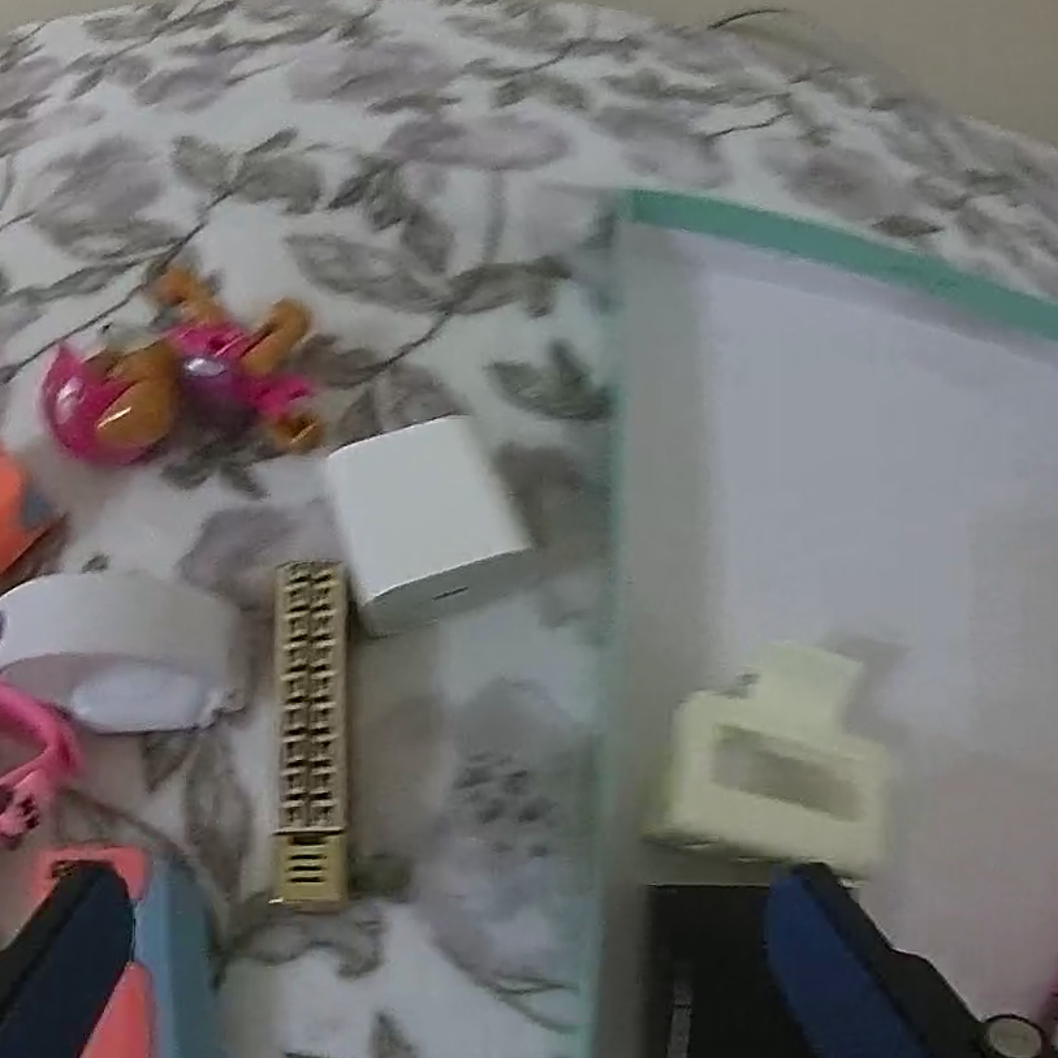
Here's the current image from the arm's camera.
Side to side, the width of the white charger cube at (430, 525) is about 1.6 inches.
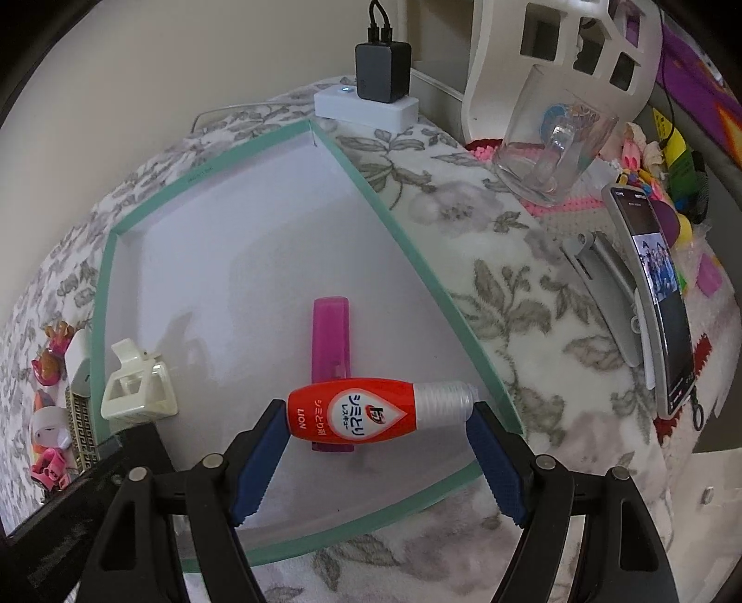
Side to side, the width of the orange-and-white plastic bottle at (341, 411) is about 1.0 inches.
